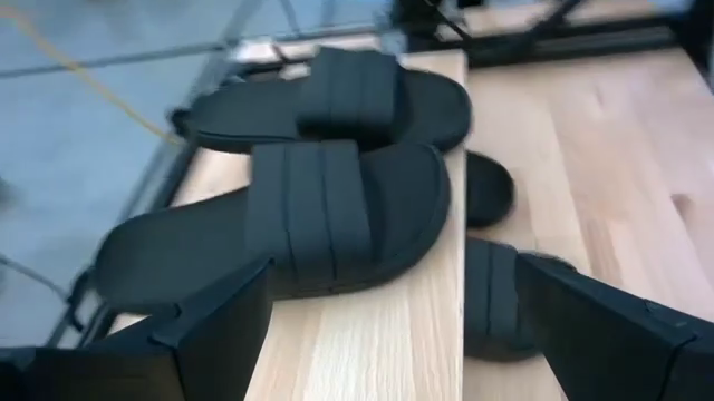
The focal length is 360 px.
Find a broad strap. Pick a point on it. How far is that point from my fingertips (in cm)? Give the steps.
Where the fingertips would meet: at (393, 267), depth ≈ 11.0 cm
Broad strap: at (306, 213), depth ≈ 22.0 cm
Ahead = object depth − fingertip depth = 22.0 − 11.0 = 11.0 cm
Right of the fingertips ≈ -4.3 cm
Down from the fingertips ≈ -1.4 cm
Total distance = √(ahead² + right² + down²) = √(11.0² + (-4.3)² + (-1.4)²) = 11.9 cm
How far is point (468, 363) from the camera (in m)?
0.33
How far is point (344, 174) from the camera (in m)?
0.24
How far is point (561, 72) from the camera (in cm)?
52.8
